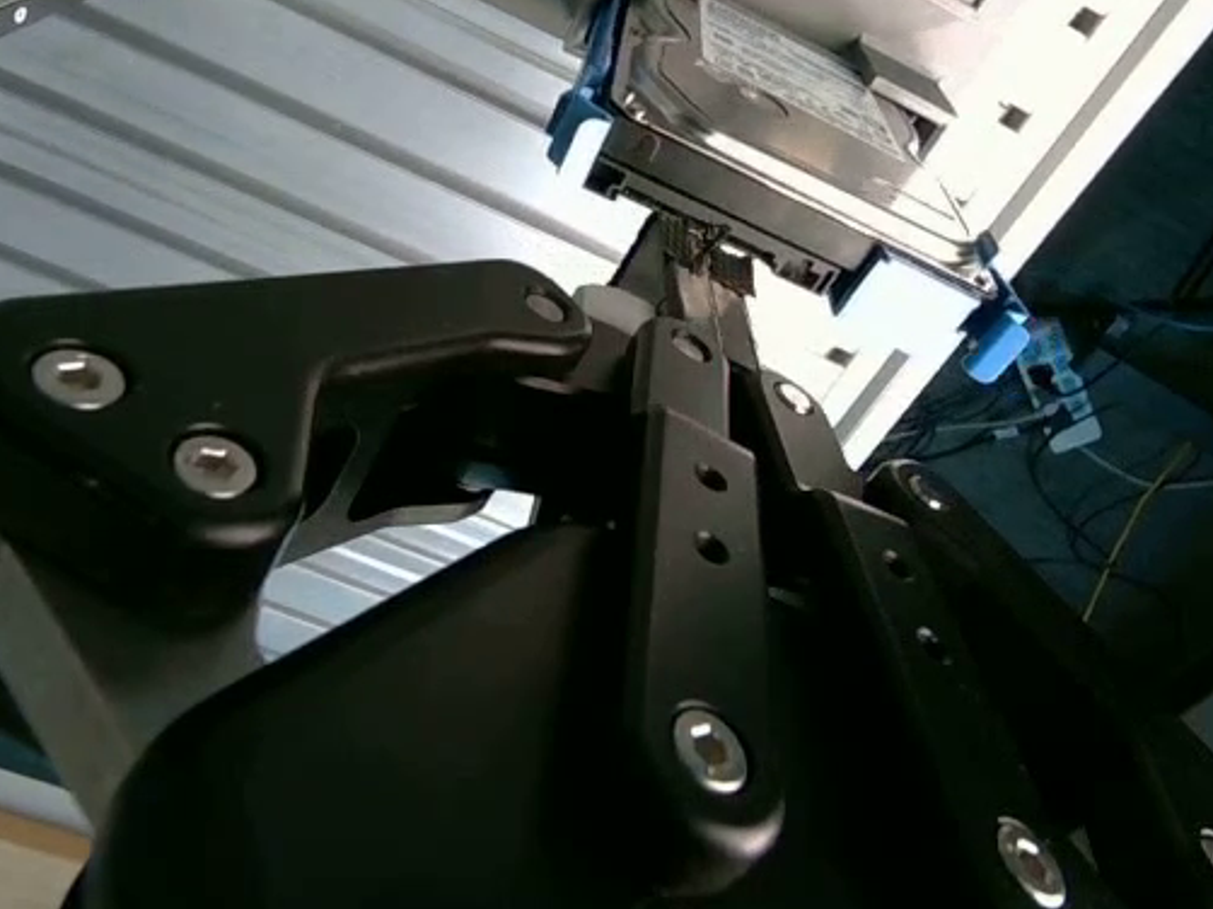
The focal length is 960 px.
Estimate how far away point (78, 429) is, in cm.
6.8
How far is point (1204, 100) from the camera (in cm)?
112.1
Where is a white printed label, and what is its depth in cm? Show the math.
Position in the image: (745, 51)
Opposite edges: (701, 28), (886, 119)
Apparent span = sqrt((886 - 701)^2 + (119 - 28)^2) = 206 px
Real span: about 6.1 cm
Distance = focal length * real span / apparent span = 960 * 6.1 / 206 = 28.4 cm
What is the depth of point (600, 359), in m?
0.12
